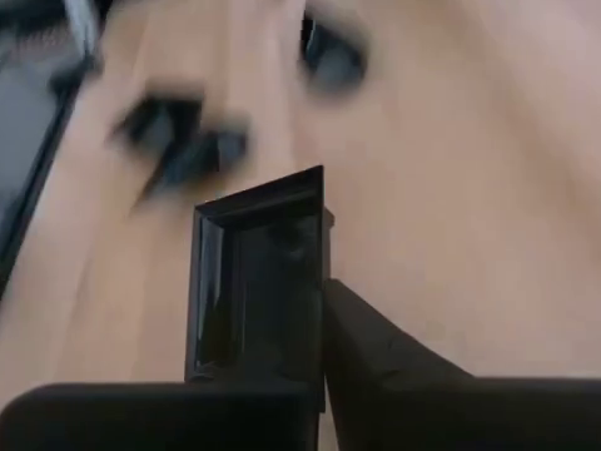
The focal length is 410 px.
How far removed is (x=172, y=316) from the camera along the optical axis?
0.695 feet

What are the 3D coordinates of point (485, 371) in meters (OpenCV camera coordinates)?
(0.074, 0.059, 0.166)

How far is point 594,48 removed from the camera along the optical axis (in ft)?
0.86

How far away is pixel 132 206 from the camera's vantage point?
27.1 centimetres

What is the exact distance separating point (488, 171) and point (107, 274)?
22.6 centimetres

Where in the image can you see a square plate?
[258,282]

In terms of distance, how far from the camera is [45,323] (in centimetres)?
22.8

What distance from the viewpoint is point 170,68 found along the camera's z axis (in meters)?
0.37

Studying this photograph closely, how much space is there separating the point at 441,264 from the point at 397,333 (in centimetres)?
13.1

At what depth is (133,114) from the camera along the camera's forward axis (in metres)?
0.31

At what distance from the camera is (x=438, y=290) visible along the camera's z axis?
0.19 meters

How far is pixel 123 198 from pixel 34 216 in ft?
0.24

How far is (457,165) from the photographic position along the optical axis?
230mm

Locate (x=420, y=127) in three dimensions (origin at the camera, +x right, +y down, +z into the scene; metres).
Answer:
(0.073, -0.060, 0.254)

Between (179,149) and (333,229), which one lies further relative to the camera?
(179,149)

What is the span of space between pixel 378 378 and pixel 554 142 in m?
0.22

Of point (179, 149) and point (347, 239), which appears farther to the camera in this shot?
point (179, 149)

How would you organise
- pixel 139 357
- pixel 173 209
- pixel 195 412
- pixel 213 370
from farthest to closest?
pixel 173 209
pixel 139 357
pixel 213 370
pixel 195 412
